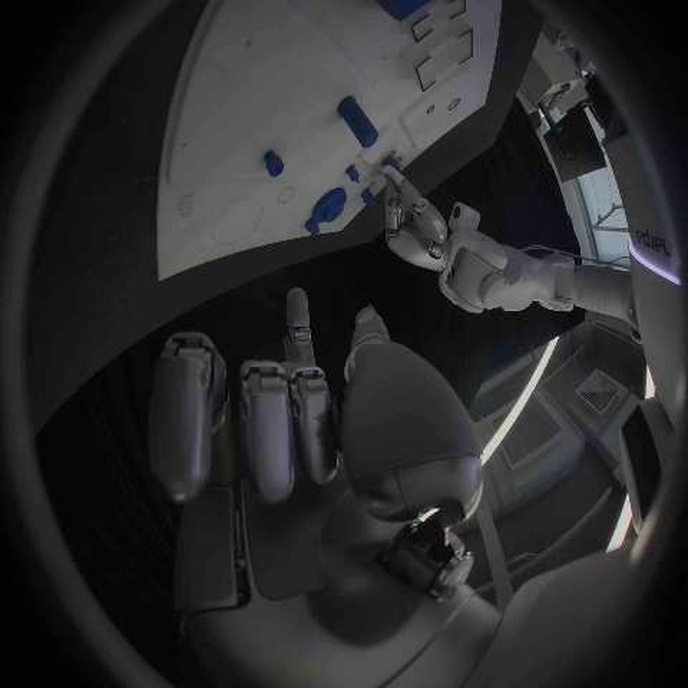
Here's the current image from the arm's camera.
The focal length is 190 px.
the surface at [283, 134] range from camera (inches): 4.3
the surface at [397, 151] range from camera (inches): 9.2
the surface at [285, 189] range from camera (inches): 7.6
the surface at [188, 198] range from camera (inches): 4.3
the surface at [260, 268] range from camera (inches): 13.3
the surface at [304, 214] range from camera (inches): 10.6
